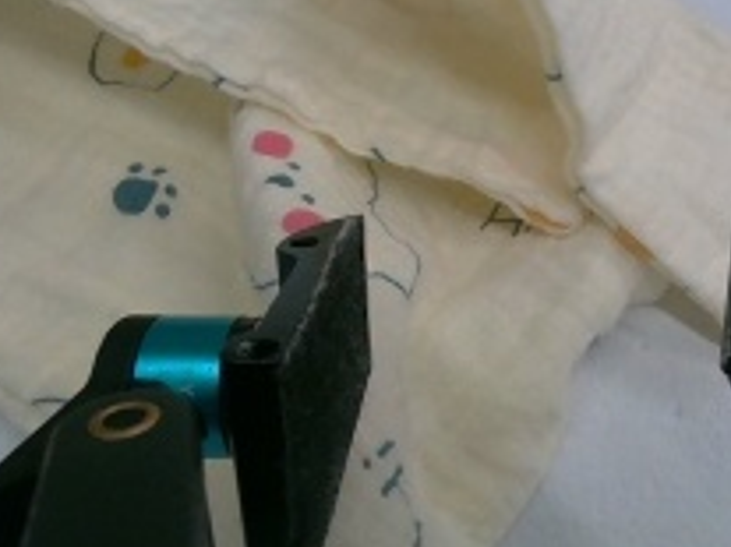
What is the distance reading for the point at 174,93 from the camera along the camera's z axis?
18.4 centimetres

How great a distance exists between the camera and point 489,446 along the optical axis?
0.131 m

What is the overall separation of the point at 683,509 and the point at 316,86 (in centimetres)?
11.4

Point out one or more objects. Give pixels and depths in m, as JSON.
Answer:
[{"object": "cloth", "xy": [499, 354], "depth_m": 0.141}]

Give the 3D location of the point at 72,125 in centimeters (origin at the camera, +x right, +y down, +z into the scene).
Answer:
(-6.6, -3.4, 18.4)

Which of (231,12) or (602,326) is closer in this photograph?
(602,326)

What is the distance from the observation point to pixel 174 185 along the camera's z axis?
0.171 meters

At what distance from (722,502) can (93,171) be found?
0.147 metres

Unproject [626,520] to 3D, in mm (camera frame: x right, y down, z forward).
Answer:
(48, 45, 137)

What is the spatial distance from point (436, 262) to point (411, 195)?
0.051 feet

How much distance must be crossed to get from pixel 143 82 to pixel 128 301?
2.34 inches

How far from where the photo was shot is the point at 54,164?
0.180 metres

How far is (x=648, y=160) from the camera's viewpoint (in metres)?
0.161

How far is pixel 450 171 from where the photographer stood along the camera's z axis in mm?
160

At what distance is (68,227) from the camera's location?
0.561 ft

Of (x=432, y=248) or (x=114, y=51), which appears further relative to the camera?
(x=114, y=51)

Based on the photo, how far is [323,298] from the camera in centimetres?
8.3
